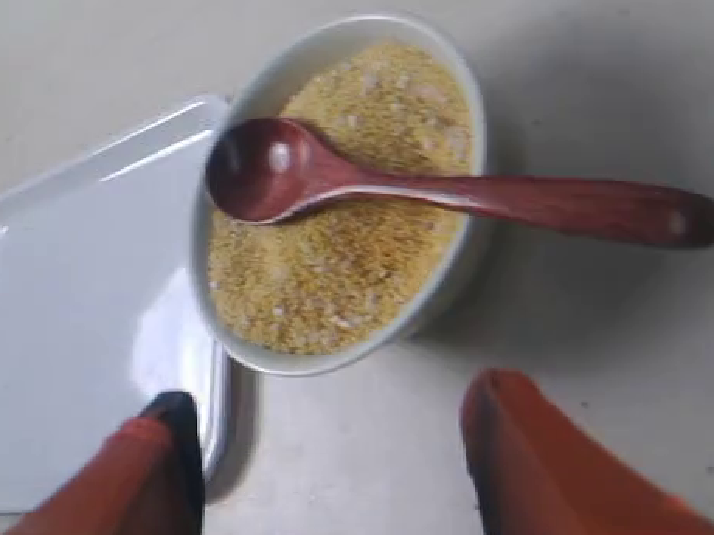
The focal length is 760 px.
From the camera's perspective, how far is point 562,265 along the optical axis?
25.1 cm

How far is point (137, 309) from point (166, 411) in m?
0.293

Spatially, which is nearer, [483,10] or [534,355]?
[534,355]

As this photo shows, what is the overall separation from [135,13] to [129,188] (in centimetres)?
11.8

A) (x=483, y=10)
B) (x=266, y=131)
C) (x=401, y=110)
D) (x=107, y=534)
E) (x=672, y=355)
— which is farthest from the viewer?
(x=483, y=10)

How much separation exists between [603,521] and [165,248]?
330 millimetres

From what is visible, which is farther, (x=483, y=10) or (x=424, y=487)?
(x=483, y=10)

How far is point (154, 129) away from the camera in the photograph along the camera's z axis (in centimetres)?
39.9

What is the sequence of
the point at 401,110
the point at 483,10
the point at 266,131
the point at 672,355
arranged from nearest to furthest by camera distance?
1. the point at 672,355
2. the point at 401,110
3. the point at 266,131
4. the point at 483,10

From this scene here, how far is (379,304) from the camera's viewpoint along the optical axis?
0.241 m

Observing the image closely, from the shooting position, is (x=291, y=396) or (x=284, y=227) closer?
(x=284, y=227)

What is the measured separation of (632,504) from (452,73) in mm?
170

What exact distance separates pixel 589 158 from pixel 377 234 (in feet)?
0.242

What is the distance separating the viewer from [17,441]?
43.0 cm

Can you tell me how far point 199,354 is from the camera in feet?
1.144

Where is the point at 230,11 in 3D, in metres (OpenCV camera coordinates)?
(-0.066, -0.135, 0.396)

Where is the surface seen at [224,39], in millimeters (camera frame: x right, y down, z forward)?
(-69, -120, 395)

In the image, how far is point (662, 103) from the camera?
24.3 centimetres

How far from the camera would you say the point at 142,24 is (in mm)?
449

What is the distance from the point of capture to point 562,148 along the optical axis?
26.0 centimetres

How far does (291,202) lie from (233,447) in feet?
0.401

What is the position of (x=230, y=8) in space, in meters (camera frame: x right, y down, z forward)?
(-0.067, -0.137, 0.397)

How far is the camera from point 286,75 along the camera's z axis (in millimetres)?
279
